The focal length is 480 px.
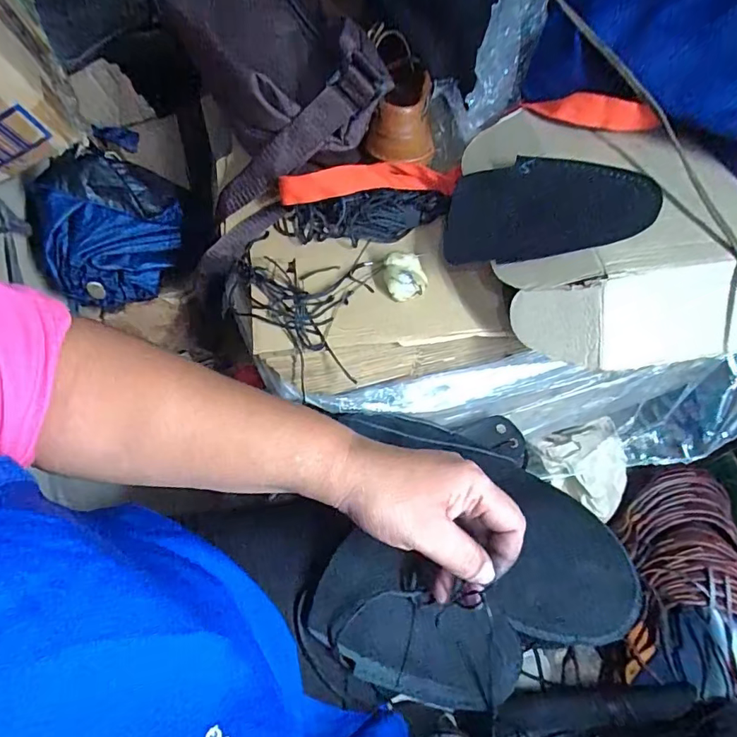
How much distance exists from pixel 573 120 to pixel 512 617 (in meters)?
0.39

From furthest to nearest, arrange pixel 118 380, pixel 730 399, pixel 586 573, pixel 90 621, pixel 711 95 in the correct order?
pixel 730 399 > pixel 711 95 > pixel 586 573 > pixel 118 380 > pixel 90 621

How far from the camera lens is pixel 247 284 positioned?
41.5cm

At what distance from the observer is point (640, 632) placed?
644 millimetres

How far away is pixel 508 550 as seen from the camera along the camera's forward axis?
280 mm

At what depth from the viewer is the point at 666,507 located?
697mm

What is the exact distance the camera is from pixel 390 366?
412 millimetres

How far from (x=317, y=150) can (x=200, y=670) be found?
0.40 meters

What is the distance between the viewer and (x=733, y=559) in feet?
2.08

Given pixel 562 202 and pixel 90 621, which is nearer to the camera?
pixel 90 621

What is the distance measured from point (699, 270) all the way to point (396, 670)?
0.34 m

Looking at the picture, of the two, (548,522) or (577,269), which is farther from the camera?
(548,522)

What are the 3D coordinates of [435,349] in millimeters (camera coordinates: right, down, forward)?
(58, -16, 407)

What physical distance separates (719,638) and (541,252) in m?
0.58

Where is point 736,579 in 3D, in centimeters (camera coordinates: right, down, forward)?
(47.9, 27.5, 62.0)

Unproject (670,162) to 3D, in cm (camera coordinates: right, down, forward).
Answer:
(22.7, -15.5, 35.7)

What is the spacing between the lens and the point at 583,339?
344 millimetres

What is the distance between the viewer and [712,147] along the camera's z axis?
15.26 inches

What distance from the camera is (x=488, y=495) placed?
0.908 ft

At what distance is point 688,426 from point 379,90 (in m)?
0.45

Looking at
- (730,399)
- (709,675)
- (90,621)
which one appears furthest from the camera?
(709,675)

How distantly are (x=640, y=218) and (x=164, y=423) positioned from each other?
341 mm

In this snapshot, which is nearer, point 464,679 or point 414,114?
point 464,679
